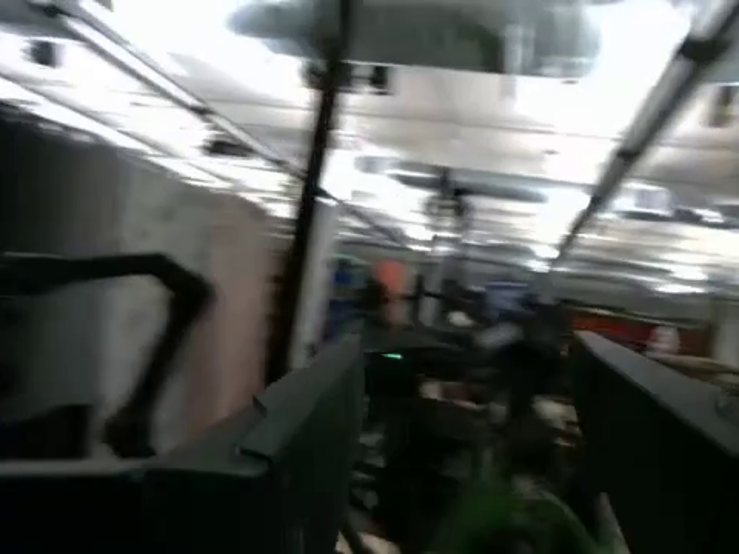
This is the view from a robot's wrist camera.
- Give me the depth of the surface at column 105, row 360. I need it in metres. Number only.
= 2.77
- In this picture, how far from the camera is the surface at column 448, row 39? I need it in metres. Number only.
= 2.65
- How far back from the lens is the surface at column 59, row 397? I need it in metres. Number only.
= 2.67
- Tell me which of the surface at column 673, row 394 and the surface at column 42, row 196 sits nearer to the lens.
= surface at column 673, row 394
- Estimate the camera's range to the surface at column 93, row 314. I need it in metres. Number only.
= 2.72
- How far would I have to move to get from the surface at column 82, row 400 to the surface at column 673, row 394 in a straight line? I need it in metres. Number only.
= 3.14
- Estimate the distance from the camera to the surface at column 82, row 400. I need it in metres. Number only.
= 2.73
